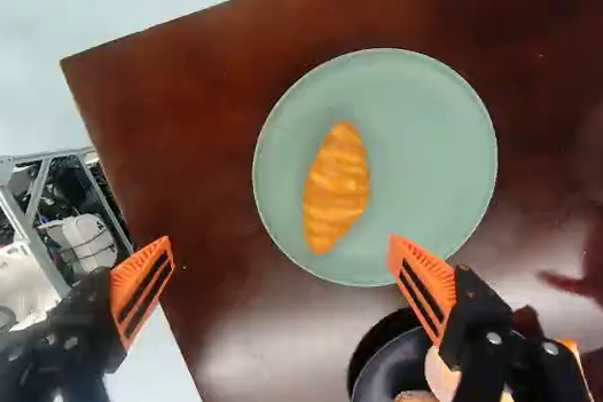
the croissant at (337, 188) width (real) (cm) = 6
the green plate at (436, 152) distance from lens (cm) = 29
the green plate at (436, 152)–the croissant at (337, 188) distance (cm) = 12
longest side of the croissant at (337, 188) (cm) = 13
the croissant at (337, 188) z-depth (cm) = 27
